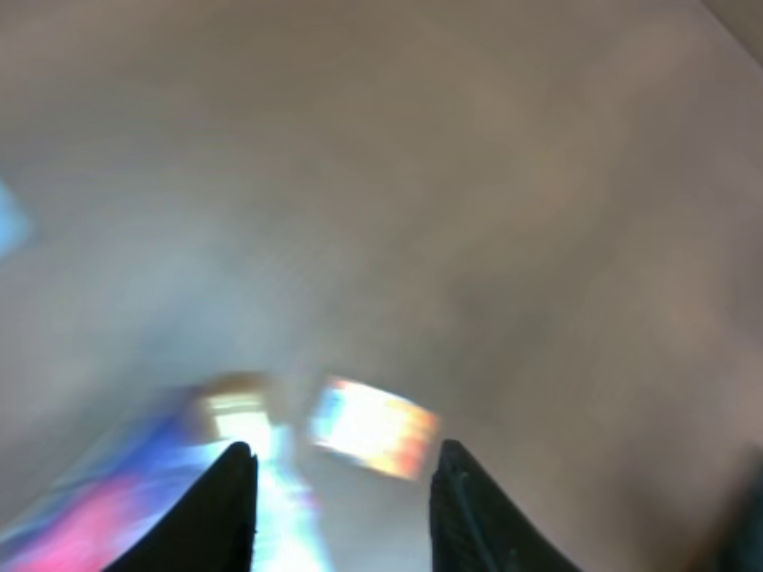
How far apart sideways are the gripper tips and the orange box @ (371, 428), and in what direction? Roughly 3cm to the right.
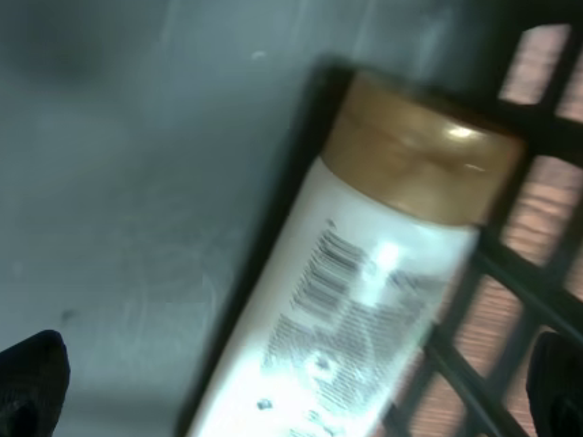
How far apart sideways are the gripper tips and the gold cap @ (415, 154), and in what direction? Roughly 3cm to the right.
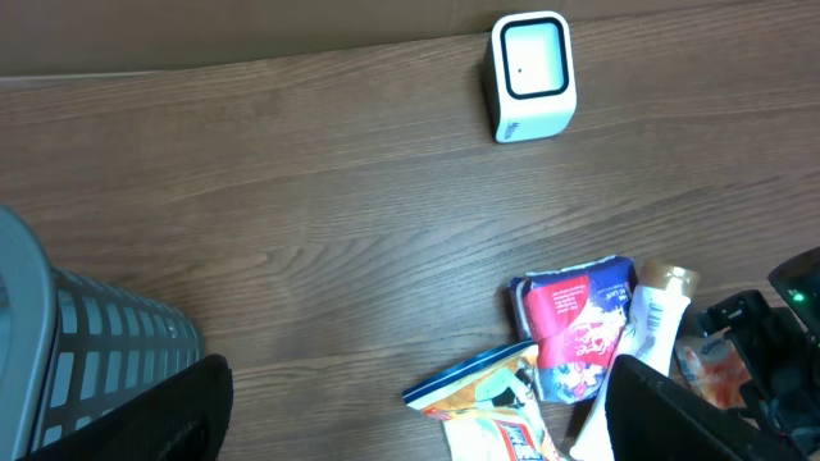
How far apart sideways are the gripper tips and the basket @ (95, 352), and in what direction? Roughly 19cm to the left.
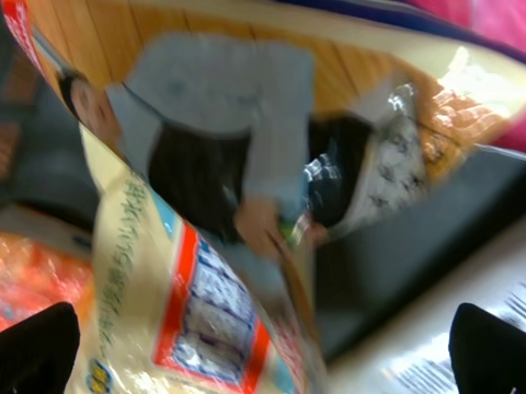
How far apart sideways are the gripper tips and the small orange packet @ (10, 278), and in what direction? Roughly 10cm to the left.
